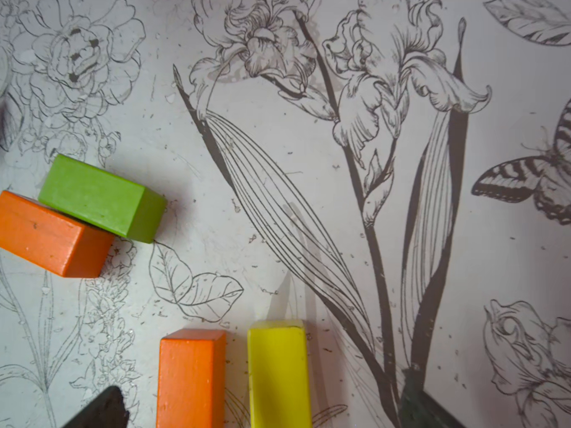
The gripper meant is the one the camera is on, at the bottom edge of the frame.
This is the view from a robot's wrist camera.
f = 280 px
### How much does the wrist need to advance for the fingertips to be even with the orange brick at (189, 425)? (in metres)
0.025 metres

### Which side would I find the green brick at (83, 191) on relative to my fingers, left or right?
left

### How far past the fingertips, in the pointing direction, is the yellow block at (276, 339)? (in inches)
1.7 inches

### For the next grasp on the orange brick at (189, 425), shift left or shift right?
left

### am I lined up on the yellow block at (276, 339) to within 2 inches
yes

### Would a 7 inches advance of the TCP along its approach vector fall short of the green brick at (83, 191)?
no

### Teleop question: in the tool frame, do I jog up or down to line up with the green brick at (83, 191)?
up

